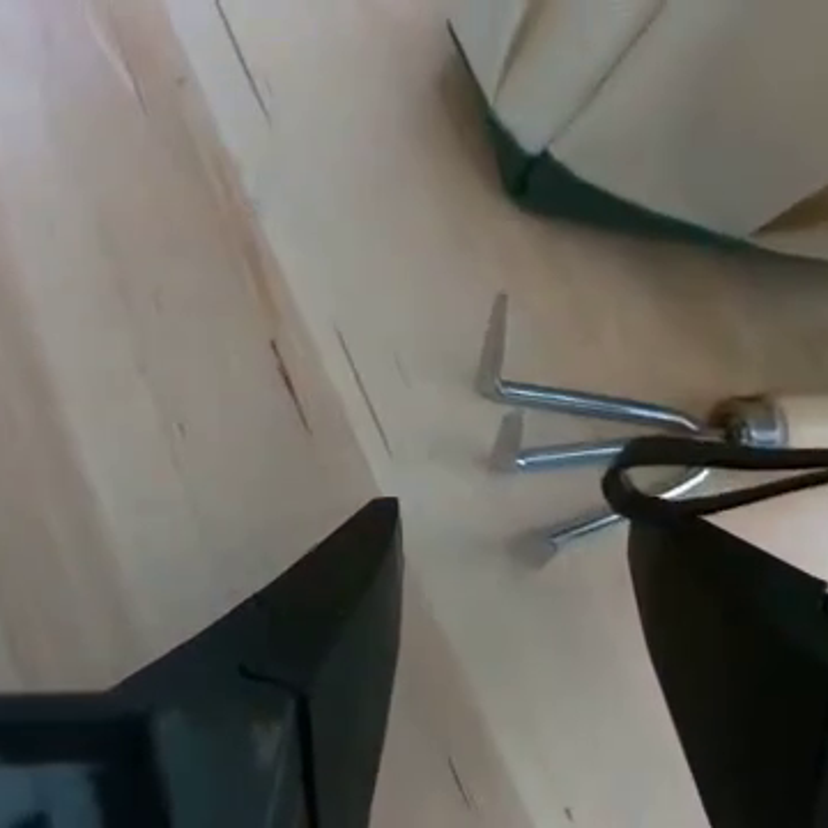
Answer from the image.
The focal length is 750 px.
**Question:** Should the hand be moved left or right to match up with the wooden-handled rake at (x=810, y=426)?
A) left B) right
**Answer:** B

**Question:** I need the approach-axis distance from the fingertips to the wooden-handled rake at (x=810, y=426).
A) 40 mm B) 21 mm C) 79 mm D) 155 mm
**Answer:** A

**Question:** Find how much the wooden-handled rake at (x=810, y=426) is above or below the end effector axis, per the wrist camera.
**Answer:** 1 mm up

